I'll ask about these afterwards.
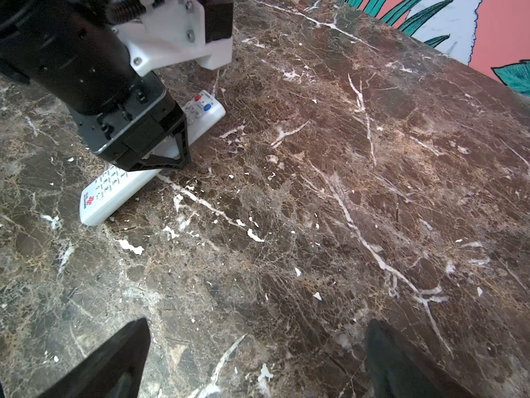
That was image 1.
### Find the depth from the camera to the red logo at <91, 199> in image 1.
Its depth is about 23.9 cm.

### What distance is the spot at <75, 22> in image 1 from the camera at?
It's roughly 11.8 cm from the lens.

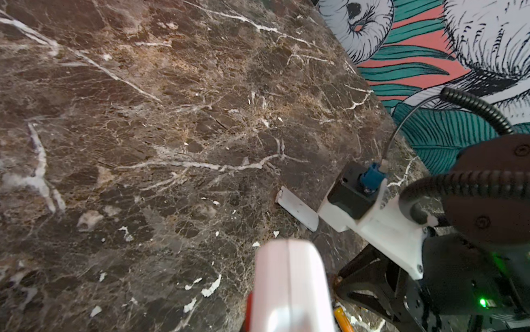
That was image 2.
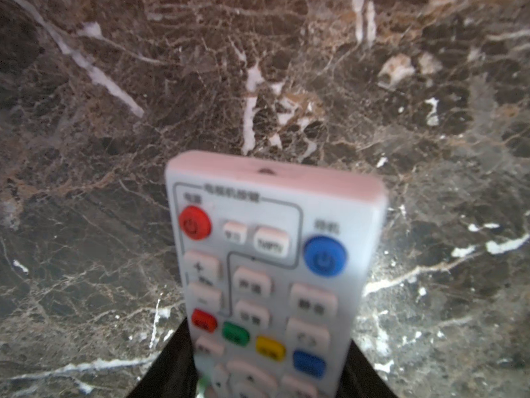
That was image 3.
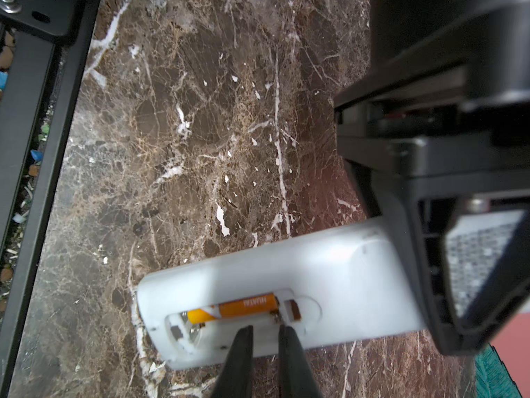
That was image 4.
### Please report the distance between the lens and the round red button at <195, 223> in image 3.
5.3 cm or so.

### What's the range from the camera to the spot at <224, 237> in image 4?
Approximately 24.4 cm.

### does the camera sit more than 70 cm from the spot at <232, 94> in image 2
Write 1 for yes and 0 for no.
0

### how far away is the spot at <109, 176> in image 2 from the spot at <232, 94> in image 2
That's roughly 18.1 cm.

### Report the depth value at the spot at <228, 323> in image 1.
About 20.7 cm from the camera.

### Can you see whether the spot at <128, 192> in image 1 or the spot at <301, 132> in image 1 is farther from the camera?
The spot at <301, 132> in image 1, I'd say.

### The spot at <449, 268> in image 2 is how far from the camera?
About 18.9 cm.

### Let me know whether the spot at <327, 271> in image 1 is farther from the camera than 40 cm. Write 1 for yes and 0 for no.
0

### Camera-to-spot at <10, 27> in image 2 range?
24.9 cm or so.

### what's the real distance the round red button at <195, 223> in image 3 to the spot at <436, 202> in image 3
Best guess: 12.2 cm.

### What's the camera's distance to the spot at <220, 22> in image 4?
About 26.9 cm.

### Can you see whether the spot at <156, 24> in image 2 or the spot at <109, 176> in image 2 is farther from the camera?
That's the spot at <156, 24> in image 2.

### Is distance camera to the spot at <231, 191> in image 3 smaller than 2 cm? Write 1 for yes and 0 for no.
0

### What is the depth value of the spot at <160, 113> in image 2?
About 28.6 cm from the camera.

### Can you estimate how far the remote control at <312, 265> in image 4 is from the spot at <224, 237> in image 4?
My estimate is 16.4 cm.

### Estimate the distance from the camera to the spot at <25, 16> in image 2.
I'd say 26.2 cm.

